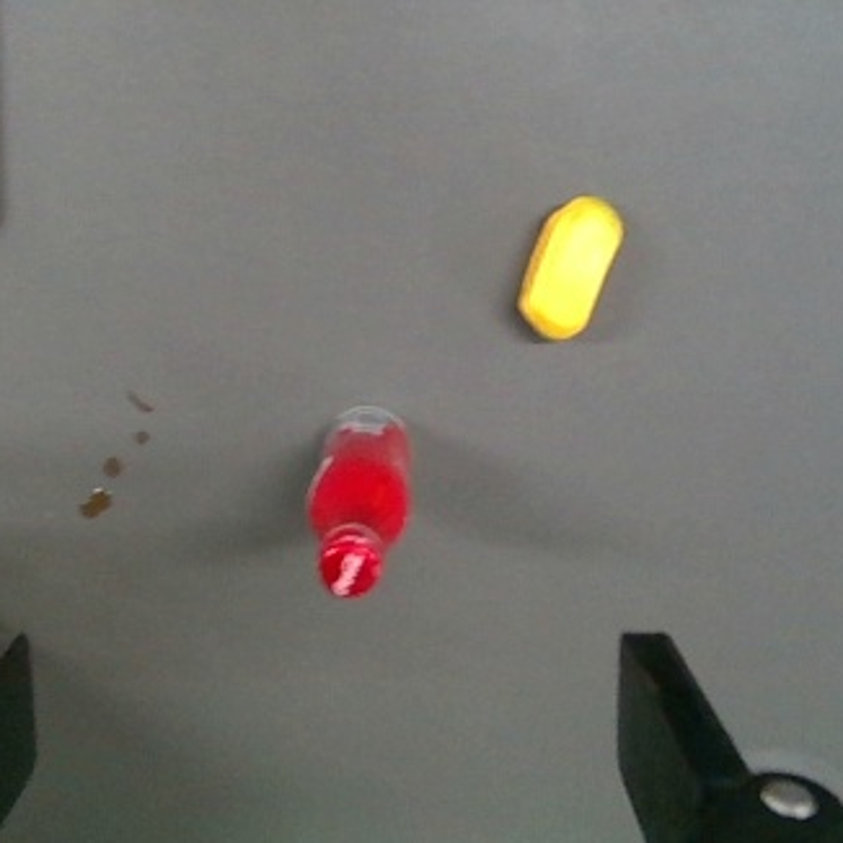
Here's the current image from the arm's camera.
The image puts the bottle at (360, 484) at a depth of 0.508m.
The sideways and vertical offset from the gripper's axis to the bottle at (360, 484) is 0.001m left and 0.080m down.
